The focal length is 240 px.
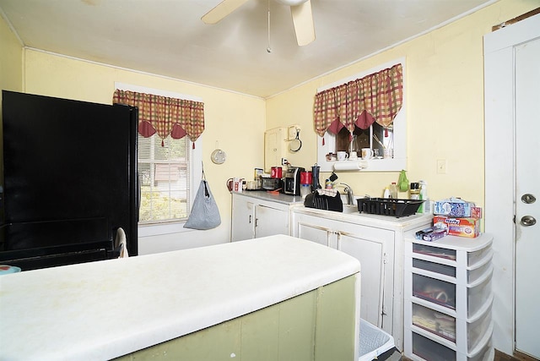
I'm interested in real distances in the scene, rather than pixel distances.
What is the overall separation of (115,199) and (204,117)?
1.98 m

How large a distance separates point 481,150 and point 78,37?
133 inches

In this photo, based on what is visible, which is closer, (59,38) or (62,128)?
(62,128)

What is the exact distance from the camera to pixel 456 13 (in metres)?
1.79

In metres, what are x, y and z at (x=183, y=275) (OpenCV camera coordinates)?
(-0.20, 0.22, 0.56)

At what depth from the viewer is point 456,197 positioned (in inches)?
72.3

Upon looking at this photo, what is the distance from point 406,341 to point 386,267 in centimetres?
47

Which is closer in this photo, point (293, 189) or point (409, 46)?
point (409, 46)

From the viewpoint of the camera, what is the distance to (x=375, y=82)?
228 centimetres

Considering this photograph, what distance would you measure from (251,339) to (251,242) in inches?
13.1

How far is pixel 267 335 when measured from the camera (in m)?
0.52

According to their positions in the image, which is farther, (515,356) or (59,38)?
(59,38)

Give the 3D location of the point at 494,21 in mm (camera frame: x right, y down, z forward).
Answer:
(1538, -1085, 1664)

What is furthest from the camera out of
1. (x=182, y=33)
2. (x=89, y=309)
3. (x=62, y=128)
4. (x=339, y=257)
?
(x=182, y=33)

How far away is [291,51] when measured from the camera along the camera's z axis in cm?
233

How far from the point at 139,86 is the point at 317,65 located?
6.79 feet

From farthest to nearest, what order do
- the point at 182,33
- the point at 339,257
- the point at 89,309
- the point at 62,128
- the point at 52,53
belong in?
1. the point at 52,53
2. the point at 182,33
3. the point at 62,128
4. the point at 339,257
5. the point at 89,309

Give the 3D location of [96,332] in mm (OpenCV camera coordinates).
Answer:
(-259, 227, 363)

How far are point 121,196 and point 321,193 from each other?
1551 mm

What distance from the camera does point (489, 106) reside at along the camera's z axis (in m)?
1.68

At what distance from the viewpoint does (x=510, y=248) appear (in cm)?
161

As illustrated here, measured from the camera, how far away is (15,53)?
6.95ft

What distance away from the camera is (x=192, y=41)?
2.19 m
